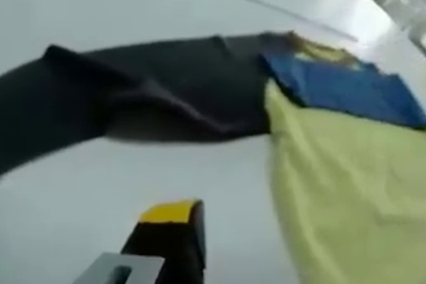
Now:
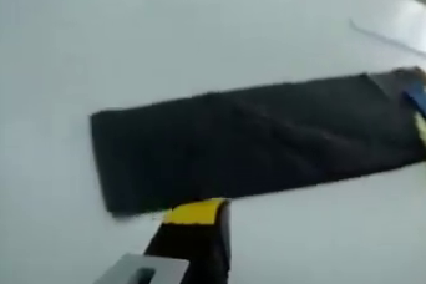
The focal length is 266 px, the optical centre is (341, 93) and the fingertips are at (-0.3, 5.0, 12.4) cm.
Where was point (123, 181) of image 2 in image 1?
out of view
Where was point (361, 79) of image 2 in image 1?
[213, 40]
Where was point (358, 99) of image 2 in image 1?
[200, 60]
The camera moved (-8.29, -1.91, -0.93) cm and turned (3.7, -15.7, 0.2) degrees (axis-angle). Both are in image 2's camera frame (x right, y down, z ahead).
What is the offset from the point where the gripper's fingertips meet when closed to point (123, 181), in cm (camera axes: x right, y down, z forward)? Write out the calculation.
In image 1: out of view, so can't triangulate
Depth by eye ~ 11.9 cm
Right of the camera ~ -14.0 cm
Down from the camera ~ 5.7 cm
From the fingertips = (right, down, depth) - fingertips = (-14.0, 5.7, 11.9) - (-0.3, 5.0, 12.4) = (-13.7, 0.7, -0.5) cm
Would closing now pinch that exact spot? no
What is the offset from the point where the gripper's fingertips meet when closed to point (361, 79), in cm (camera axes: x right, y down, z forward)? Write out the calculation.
In image 1: (213, 40)
Lens distortion: too large to triangulate
Depth by eye ~ 34.4 cm
Right of the camera = (x - centre x) * depth / focal length = (361 - 341) * 34.4 / 266 = 2.6 cm
Down from the camera = (y - centre y) * depth / focal length = (79 - 93) * 34.4 / 266 = -1.8 cm
From the fingertips = (right, down, depth) - fingertips = (2.6, -1.8, 34.4) - (-0.3, 5.0, 12.4) = (2.9, -6.8, 22.0) cm
Would closing now pinch that exact spot? no
